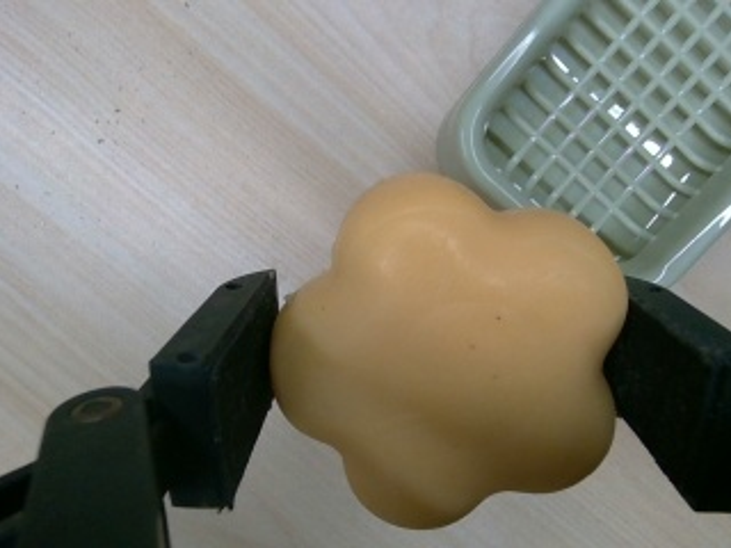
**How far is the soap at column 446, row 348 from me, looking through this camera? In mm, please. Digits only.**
79

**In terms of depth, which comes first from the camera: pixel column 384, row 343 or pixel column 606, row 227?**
pixel column 384, row 343

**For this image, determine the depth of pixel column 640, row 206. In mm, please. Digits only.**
170

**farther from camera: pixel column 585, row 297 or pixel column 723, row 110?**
pixel column 723, row 110

